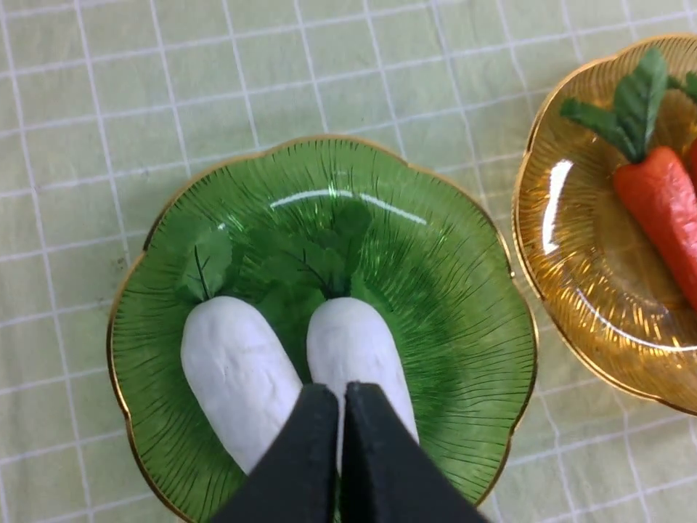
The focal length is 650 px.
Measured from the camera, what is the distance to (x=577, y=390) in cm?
42.7

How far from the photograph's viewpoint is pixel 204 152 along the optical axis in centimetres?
42.4

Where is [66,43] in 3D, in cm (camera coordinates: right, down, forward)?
(-18.3, -14.1, 42.3)

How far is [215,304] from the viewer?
362 mm

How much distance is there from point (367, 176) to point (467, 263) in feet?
0.272

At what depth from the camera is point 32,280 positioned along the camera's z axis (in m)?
0.394

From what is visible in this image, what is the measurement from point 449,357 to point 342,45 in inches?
8.75

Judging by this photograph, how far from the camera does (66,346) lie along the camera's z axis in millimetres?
389

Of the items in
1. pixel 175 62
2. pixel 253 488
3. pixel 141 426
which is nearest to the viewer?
pixel 253 488

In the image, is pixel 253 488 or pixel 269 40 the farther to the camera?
pixel 269 40

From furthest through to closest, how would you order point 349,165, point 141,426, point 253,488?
point 349,165
point 141,426
point 253,488

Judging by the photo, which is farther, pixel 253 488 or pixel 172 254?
pixel 172 254

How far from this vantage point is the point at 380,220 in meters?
0.415

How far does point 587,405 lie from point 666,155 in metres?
0.167

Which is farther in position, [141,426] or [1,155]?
[1,155]

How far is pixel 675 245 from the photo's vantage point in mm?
435

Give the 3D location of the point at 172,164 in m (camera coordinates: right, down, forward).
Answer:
(-0.113, -0.062, 0.419)

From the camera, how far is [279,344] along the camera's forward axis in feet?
1.213

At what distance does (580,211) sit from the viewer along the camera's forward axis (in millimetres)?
444

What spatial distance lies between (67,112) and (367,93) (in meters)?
0.195

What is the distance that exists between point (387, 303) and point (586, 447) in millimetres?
156

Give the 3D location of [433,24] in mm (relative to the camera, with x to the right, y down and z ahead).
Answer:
(59, -166, 464)

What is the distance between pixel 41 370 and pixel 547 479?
31.7cm
